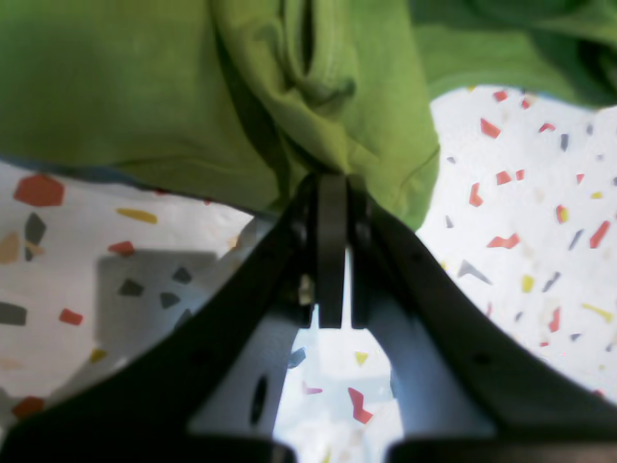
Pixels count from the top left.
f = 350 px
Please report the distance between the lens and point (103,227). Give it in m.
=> ~0.139 metres
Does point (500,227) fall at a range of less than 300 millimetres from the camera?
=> yes
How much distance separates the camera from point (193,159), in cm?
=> ~12.9 centimetres
